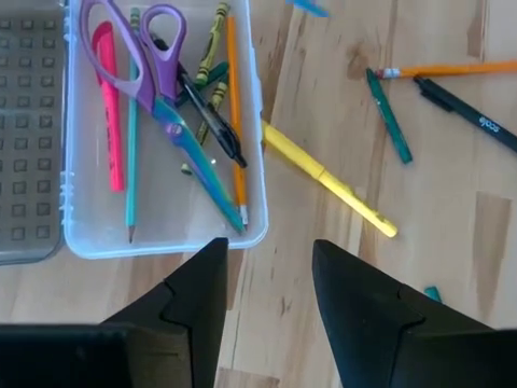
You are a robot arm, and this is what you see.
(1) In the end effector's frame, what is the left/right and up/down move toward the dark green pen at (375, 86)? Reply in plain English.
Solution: The in-plane displacement from the gripper axis to the dark green pen at (375, 86) amounts to 10.0 cm right and 4.3 cm up.
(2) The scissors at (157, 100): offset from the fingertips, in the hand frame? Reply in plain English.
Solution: The move is 7.5 cm left, 3.4 cm up and 17.0 cm forward.
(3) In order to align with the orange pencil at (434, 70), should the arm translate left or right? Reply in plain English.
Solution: Right, no doubt.
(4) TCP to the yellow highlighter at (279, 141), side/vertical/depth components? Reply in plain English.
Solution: 1.6 cm right, 0.3 cm up and 17.1 cm forward.
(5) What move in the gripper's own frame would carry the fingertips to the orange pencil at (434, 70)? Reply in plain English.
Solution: In the tool frame, the offset from the fingertips to the orange pencil at (434, 70) is 15.5 cm right, 5.6 cm up and 22.6 cm forward.
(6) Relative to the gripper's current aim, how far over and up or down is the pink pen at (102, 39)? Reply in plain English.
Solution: It needs 12.0 cm left and 7.8 cm up.
